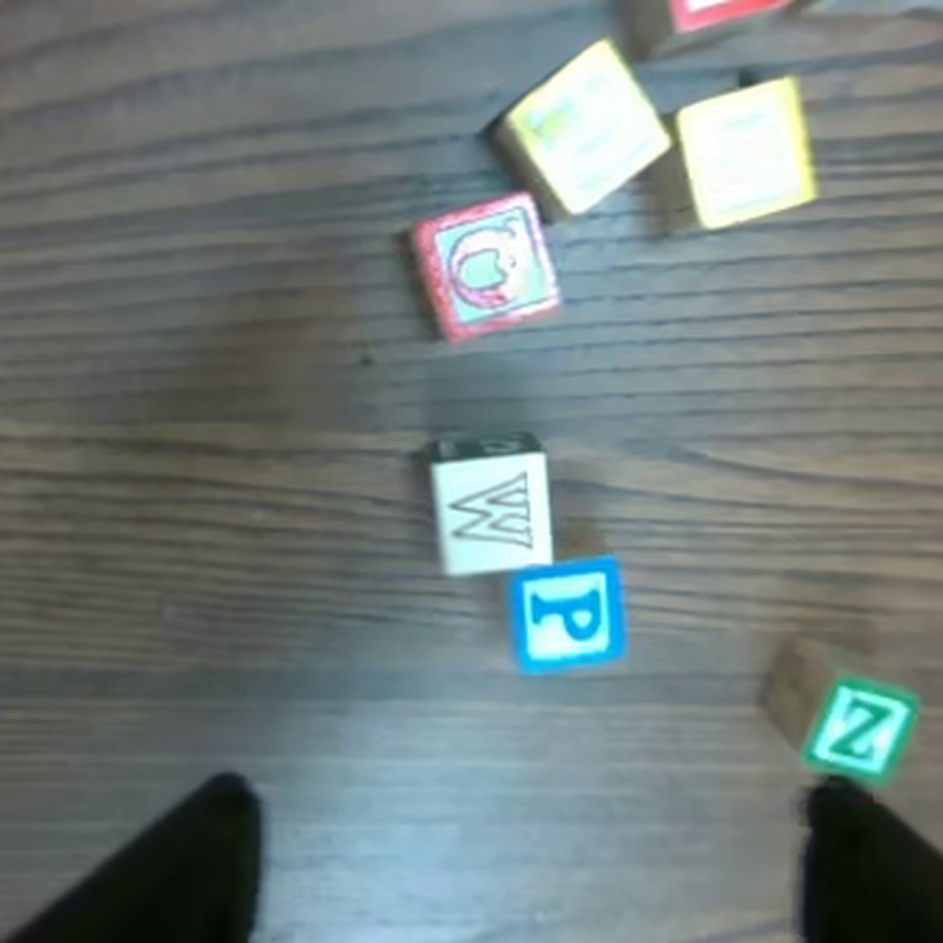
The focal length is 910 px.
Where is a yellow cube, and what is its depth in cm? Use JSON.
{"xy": [743, 129], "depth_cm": 21.7}
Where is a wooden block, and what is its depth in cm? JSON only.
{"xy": [581, 135], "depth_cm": 21.3}
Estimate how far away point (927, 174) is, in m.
0.256
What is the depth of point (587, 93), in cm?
21.1
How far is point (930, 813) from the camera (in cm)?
31.1
